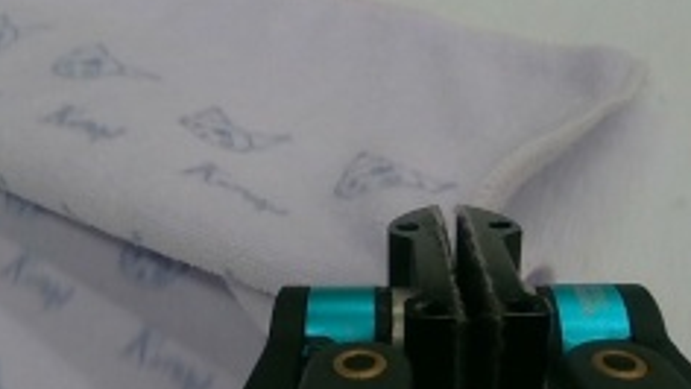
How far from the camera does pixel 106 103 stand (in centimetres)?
19.7

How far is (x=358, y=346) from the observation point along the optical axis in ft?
0.239

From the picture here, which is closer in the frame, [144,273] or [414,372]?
[414,372]

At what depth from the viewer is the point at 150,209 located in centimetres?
16.7

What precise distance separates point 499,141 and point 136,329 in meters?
0.109

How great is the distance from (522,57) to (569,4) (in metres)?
0.048

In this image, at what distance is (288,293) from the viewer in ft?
0.285

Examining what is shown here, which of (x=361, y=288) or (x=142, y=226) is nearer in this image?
(x=361, y=288)

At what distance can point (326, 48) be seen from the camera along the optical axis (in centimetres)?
21.0

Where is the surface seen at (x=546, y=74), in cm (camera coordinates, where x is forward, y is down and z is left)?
(19.0, -3.6, -6.0)

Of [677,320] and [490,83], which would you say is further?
[490,83]

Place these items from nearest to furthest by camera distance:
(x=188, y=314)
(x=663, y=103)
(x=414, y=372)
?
1. (x=414, y=372)
2. (x=188, y=314)
3. (x=663, y=103)

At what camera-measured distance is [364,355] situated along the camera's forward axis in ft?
0.235

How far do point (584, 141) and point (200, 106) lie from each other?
11.4 centimetres

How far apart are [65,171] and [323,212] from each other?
0.072 metres

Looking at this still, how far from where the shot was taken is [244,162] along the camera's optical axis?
179 mm

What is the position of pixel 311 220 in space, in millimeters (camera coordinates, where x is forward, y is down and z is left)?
(163, 7, 8)

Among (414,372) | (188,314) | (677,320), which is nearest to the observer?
(414,372)

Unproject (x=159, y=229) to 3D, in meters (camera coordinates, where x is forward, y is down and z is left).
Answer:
(0.164, 0.009, 0.047)

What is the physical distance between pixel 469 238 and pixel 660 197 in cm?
9.8

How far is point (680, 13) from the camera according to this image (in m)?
0.216

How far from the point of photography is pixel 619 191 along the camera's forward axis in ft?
0.561

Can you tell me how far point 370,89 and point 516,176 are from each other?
54 millimetres
